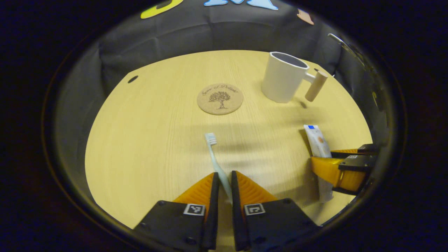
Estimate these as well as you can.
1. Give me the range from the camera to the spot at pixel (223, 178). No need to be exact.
Approx. 15 centimeters
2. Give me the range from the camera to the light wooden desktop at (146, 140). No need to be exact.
Approx. 19 centimeters
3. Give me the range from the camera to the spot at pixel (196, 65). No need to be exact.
Approx. 32 centimeters
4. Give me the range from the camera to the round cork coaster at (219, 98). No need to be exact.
Approx. 23 centimeters
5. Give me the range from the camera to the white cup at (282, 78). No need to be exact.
Approx. 18 centimeters
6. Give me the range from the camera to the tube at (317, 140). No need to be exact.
Approx. 16 centimeters
